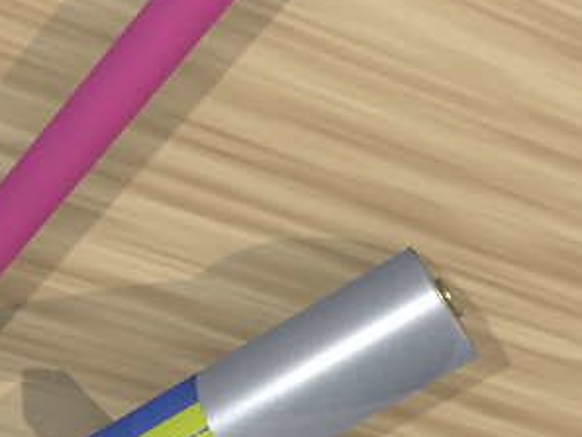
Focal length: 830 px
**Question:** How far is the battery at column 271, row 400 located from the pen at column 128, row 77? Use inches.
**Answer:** 2.2

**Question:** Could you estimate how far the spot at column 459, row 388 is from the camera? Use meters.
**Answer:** 0.163

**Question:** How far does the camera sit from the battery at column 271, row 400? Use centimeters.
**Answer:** 13.5

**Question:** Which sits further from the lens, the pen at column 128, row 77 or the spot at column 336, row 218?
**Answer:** spot at column 336, row 218

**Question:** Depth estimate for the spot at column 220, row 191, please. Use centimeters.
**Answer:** 13.9

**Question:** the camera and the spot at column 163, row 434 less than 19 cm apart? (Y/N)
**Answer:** Y

